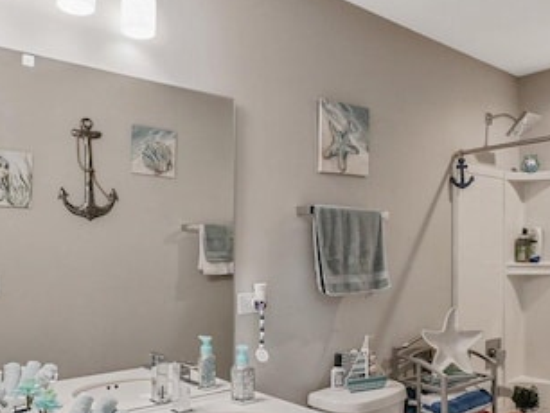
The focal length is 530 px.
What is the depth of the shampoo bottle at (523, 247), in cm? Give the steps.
Opposite edges: (526, 227), (521, 262)
Real size ≈ 21.7 cm
Size in pixels = √((526 − 521)² + (262 − 227)²) = 35 px
Distance from the camera = focal length × real size / size in pixels = 530 × 21.7 / 35 = 328.6 cm
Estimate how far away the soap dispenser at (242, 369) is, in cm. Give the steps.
Opposite edges: (242, 343), (242, 402)
Real size ≈ 18.6 cm
Size in pixels = 402 − 343 = 59 px
Distance from the camera = focal length × real size / size in pixels = 530 × 18.6 / 59 = 167.1 cm
